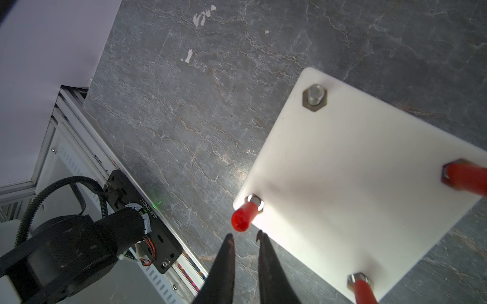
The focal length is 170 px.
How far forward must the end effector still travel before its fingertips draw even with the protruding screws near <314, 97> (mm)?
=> Around 40 mm to go.
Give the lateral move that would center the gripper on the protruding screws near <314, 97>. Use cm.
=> About 4.0 cm right, I think.
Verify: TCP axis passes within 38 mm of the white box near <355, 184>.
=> No.
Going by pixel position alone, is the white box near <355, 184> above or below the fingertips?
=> In the photo, the white box near <355, 184> is above the fingertips.
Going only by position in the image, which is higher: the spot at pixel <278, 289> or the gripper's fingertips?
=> The gripper's fingertips are higher in the image.
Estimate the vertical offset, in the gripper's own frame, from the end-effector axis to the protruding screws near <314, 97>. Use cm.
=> Move the gripper 6.8 cm up.
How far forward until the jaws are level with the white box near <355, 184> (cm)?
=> 1.9 cm from the fingertips.
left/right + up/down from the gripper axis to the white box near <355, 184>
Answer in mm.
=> It's 65 mm right and 25 mm up in the gripper's frame.
